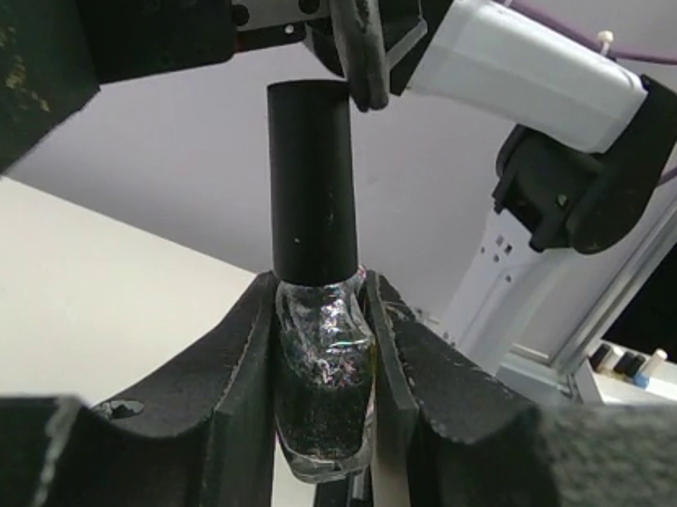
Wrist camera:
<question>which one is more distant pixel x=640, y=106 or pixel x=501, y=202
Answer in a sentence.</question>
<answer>It would be pixel x=501, y=202.</answer>
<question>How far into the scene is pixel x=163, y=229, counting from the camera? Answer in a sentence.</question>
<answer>It's 909 mm away.</answer>
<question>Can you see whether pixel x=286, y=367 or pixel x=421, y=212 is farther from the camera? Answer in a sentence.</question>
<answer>Pixel x=421, y=212 sits farther back.</answer>
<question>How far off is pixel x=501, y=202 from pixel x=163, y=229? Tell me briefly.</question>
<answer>Estimated: 569 mm.</answer>
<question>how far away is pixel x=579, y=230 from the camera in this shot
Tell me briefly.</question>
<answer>Maybe 429 mm.</answer>
